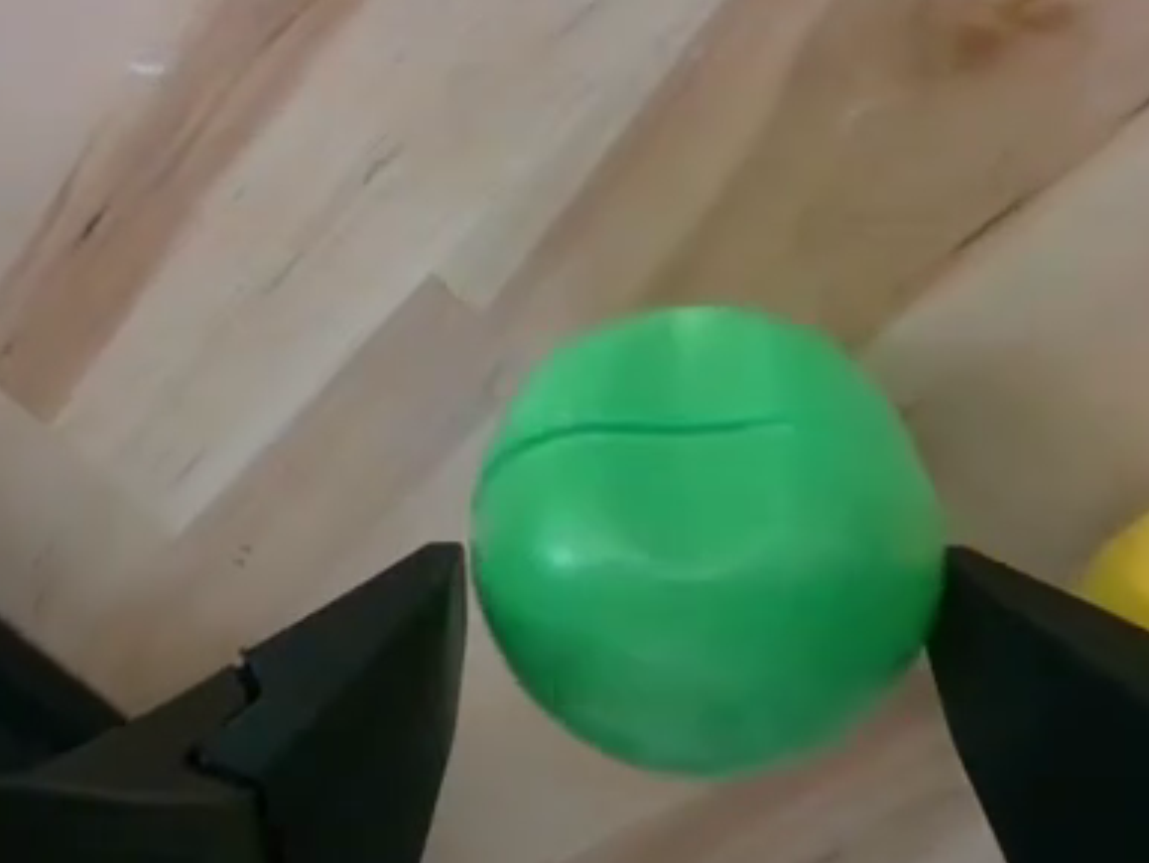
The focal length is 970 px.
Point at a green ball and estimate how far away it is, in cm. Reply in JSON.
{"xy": [703, 534], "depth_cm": 8.7}
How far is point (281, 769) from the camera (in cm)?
6.1
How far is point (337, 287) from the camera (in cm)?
13.1
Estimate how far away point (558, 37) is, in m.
0.112
